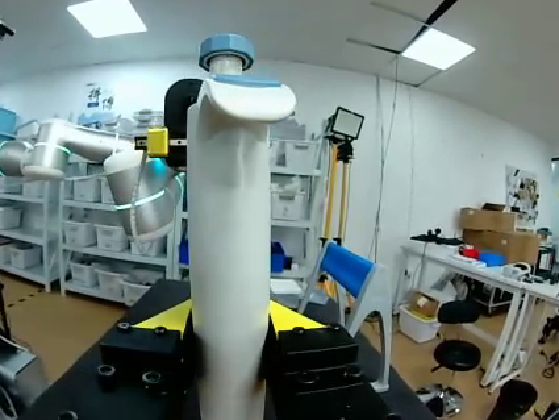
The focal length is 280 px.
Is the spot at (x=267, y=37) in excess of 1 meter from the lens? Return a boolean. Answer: True
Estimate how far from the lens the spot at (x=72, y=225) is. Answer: The picture puts the spot at (x=72, y=225) at a depth of 2.00 meters.
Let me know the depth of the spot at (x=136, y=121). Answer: From where the picture was taken, the spot at (x=136, y=121) is about 2.09 meters away.
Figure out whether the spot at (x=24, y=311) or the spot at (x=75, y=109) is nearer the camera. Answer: Of the spot at (x=24, y=311) and the spot at (x=75, y=109), the one nearer the lens is the spot at (x=24, y=311).
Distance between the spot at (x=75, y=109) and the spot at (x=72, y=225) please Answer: The real-world distance between the spot at (x=75, y=109) and the spot at (x=72, y=225) is approximately 1.49 meters.
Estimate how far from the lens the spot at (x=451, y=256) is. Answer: The depth of the spot at (x=451, y=256) is 2.01 meters.
